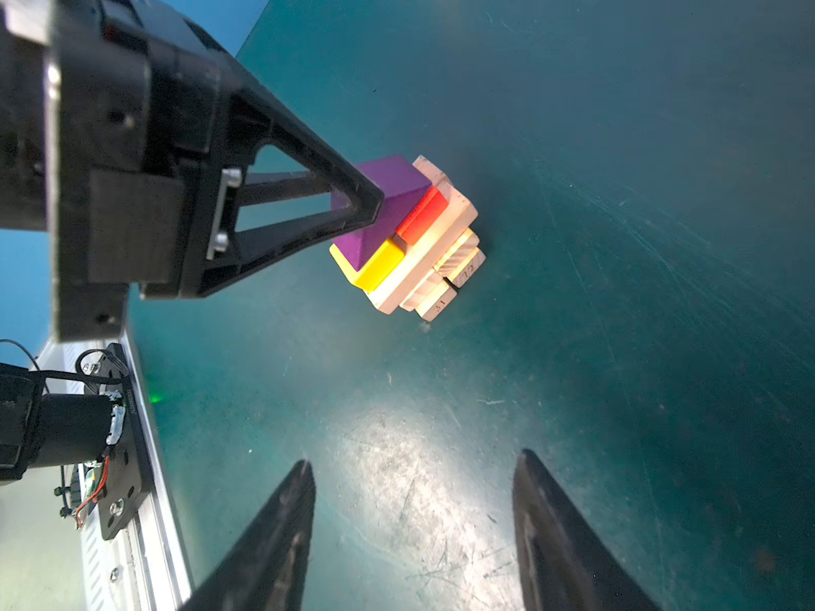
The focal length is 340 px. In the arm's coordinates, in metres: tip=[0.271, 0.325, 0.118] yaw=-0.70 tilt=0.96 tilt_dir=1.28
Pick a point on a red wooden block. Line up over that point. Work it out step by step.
Red wooden block: at (423, 217)
Where the gripper would land: (494, 451)
Error right in the image ≈ -0.011 m
Error up in the image ≈ 0.107 m
Image right, in the arm's axes = (cos(yaw), sin(yaw)) = (cos(-0.70), sin(-0.70)) = (0.765, -0.644)
Image up, in the arm's axes = (-sin(yaw), cos(yaw)) = (0.644, 0.765)
Move = error right · image right + error up · image up = -0.011 · (0.765, -0.644) + 0.107 · (0.644, 0.765) = (0.060, 0.089) m
Goal = tip + move = (0.271, 0.325) + (0.060, 0.089) = (0.331, 0.414) m
Distance to move = √(0.060² + 0.089²) = 0.107 m
Lined up before the move (within 0.02 m)? 0.107 ≥ 0.02, so no
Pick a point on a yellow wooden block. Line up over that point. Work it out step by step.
Yellow wooden block: at (376, 265)
Where the gripper would land: (494, 451)
Error right in the image ≈ -0.038 m
Error up in the image ≈ 0.087 m
Image right, in the arm's axes = (cos(yaw), sin(yaw)) = (cos(-0.70), sin(-0.70)) = (0.765, -0.644)
Image up, in the arm's axes = (-sin(yaw), cos(yaw)) = (0.644, 0.765)
Move = error right · image right + error up · image up = -0.038 · (0.765, -0.644) + 0.087 · (0.644, 0.765) = (0.027, 0.091) m
Goal = tip + move = (0.271, 0.325) + (0.027, 0.091) = (0.298, 0.416) m
Distance to move = √(0.027² + 0.091²) = 0.095 m
Lined up before the move (within 0.02 m)? 0.095 ≥ 0.02, so no
